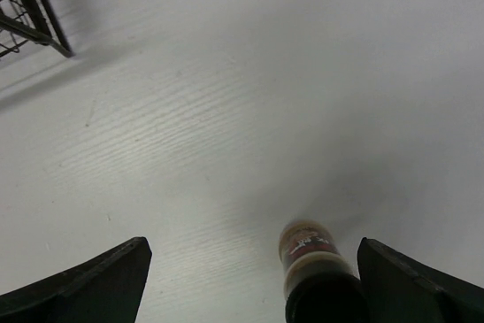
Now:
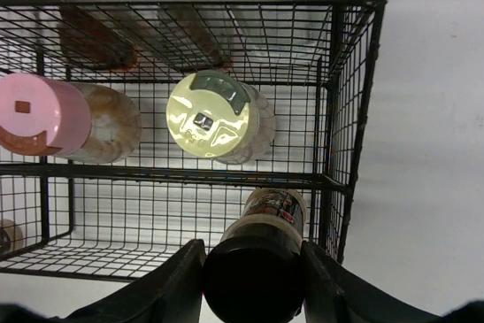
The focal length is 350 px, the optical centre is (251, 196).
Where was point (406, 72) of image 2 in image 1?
out of view
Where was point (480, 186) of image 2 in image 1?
out of view
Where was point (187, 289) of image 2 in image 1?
on the gripper
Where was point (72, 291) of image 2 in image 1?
out of view
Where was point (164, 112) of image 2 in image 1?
out of view
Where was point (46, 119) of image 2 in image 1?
out of view
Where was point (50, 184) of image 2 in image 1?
out of view
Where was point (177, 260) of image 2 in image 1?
on the gripper
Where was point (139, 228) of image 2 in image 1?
out of view
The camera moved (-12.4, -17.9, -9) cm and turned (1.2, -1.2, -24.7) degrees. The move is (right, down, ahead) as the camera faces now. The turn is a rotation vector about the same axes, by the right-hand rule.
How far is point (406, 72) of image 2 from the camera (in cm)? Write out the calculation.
Same point in image 1: out of view, so can't triangulate
Estimated depth: about 30.4 cm
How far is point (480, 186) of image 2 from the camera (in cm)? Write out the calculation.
Same point in image 1: out of view, so can't triangulate
Estimated depth: about 30.8 cm
